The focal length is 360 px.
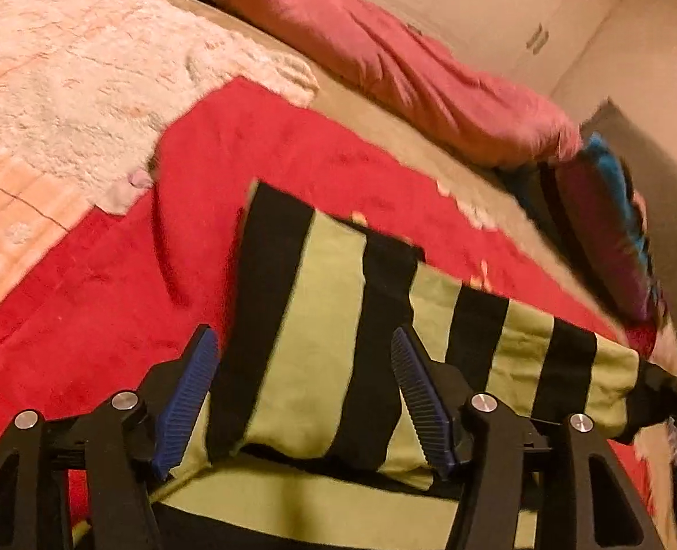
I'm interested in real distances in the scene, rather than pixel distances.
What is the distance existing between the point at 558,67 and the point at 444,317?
2913 mm

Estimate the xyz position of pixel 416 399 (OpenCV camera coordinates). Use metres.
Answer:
(0.022, 0.035, 0.093)

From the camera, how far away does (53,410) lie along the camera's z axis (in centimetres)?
10.8

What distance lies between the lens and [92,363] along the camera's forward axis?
0.432 feet

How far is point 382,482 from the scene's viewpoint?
0.181 meters

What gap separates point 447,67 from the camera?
2.158 feet

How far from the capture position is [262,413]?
14.2 cm

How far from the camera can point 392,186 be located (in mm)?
383

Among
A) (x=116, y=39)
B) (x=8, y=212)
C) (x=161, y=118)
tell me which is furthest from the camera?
(x=116, y=39)

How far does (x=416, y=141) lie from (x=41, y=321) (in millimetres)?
622

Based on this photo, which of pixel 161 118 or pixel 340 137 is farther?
pixel 340 137

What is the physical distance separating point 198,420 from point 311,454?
0.054 meters

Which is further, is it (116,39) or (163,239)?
(116,39)

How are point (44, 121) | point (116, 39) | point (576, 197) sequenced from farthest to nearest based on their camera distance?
point (576, 197) → point (116, 39) → point (44, 121)

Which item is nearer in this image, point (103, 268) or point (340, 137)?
point (103, 268)

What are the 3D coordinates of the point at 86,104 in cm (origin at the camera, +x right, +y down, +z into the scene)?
(-21.9, -14.7, 22.8)

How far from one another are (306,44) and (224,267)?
59.2 cm

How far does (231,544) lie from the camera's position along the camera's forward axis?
113 mm

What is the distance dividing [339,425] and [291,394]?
0.029 meters

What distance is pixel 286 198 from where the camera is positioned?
234 millimetres

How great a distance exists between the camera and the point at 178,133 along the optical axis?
22.3 cm

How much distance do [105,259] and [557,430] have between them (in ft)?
0.687

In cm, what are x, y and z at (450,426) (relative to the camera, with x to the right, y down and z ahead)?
(2.6, 3.4, 7.3)
